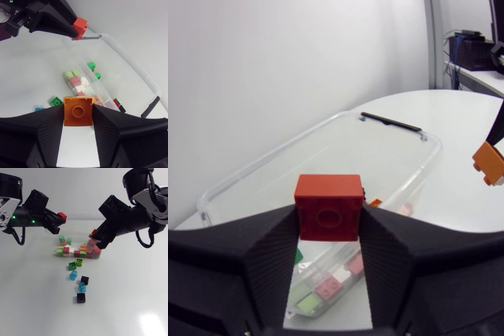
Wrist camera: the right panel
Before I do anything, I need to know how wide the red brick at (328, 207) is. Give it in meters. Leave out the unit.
0.029
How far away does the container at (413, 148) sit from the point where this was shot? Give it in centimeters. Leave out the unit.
27.8
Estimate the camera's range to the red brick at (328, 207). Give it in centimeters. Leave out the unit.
9.3
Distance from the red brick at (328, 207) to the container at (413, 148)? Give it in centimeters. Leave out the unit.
22.1
